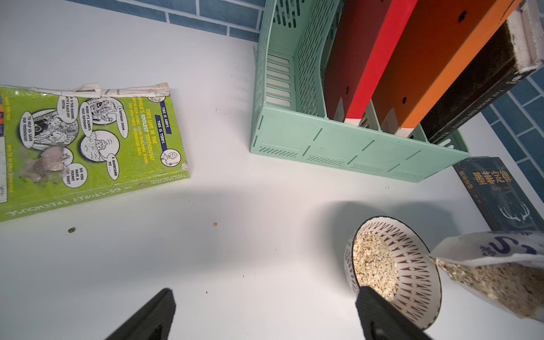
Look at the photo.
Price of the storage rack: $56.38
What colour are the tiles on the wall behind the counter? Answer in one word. Blue
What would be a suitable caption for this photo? Grain pours from a bag into a patterned bowl on a white surface, near a rack of upright books or binders.
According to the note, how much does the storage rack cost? The storage rack costs $56.38.
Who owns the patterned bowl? The photo can't tell us that.
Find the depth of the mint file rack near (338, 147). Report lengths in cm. 27.5 cm.
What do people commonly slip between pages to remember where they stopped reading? A bookmark
